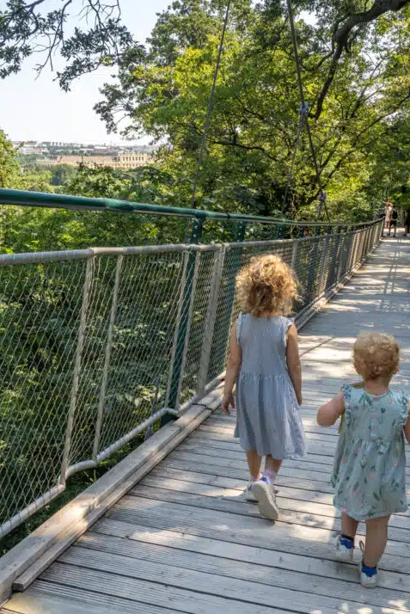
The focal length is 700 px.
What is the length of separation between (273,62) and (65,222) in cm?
790

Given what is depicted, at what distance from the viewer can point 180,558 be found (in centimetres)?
274

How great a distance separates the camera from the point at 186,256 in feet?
13.6

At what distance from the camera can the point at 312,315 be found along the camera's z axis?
1007 centimetres

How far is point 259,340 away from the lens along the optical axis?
123 inches

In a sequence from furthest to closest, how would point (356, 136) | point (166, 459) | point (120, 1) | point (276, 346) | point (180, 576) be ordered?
point (356, 136), point (120, 1), point (166, 459), point (276, 346), point (180, 576)

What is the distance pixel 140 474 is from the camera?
3476mm

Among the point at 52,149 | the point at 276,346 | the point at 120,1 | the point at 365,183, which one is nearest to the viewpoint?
the point at 276,346

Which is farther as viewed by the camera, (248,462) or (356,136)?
(356,136)

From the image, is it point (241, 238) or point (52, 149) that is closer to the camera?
point (241, 238)

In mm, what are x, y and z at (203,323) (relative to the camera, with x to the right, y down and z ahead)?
(-11, 111, 4716)

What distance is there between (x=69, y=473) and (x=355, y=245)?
17.6 metres

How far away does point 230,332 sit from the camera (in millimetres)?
5428

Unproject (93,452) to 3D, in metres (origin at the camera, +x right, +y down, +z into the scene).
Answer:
(-0.51, 0.66, 3.22)

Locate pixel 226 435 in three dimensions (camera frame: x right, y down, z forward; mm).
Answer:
(132, 783, 4324)

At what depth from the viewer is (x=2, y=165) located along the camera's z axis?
4298cm

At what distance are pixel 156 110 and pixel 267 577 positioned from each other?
16.9 m

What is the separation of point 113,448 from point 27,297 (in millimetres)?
1142

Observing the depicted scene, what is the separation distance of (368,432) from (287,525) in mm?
767

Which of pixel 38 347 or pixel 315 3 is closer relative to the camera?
pixel 38 347

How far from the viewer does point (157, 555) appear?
274cm

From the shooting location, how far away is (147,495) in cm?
330

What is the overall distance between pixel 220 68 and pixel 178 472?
51.5ft
